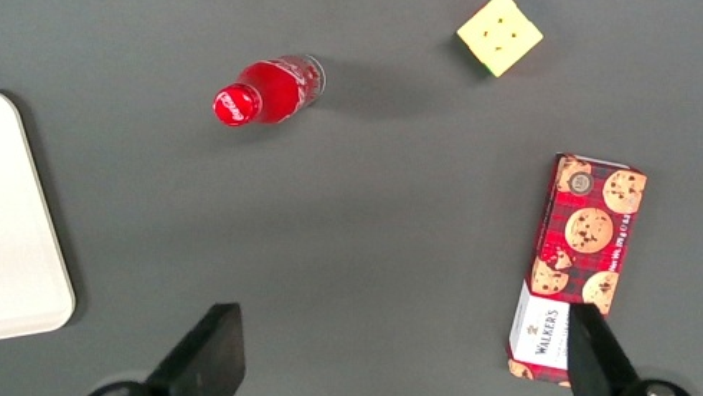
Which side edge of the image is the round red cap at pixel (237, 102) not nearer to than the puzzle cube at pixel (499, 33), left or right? Right.
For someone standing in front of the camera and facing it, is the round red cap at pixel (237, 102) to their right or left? Right.
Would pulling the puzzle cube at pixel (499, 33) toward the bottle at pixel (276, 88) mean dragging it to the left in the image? Yes.
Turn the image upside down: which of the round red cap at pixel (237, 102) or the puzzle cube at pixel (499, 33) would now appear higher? The round red cap.
